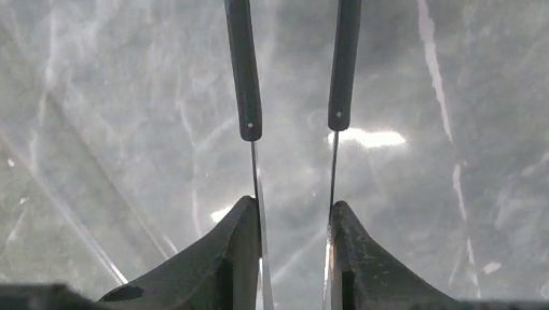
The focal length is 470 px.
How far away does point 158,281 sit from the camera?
3.32 inches

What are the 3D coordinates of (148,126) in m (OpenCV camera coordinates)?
(-0.055, -0.013, 0.213)

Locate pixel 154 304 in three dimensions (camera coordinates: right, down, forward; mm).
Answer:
(-17, 22, 69)

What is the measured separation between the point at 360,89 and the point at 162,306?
0.474 feet

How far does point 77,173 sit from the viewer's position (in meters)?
0.229

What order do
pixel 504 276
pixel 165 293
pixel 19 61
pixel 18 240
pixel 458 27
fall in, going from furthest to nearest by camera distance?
pixel 18 240 > pixel 504 276 > pixel 19 61 > pixel 458 27 > pixel 165 293

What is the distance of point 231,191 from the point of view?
223mm

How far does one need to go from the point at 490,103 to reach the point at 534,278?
10.2 centimetres

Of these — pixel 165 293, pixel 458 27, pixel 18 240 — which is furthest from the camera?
pixel 18 240

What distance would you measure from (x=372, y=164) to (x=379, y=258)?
0.119 m

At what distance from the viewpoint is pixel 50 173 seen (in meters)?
0.231

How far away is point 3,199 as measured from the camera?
9.49 inches

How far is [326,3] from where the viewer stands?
0.179 m

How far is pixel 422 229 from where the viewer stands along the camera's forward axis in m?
0.220

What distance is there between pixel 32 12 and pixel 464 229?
212 mm

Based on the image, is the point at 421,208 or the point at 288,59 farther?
the point at 421,208

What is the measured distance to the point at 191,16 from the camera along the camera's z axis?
18.8 centimetres

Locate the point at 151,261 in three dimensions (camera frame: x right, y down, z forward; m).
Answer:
(-0.063, 0.055, 0.248)

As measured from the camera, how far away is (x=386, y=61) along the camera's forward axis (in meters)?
0.186

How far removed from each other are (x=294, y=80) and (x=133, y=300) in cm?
13.8

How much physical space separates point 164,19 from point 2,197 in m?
0.127

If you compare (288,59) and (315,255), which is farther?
(315,255)

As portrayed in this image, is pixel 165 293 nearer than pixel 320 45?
Yes
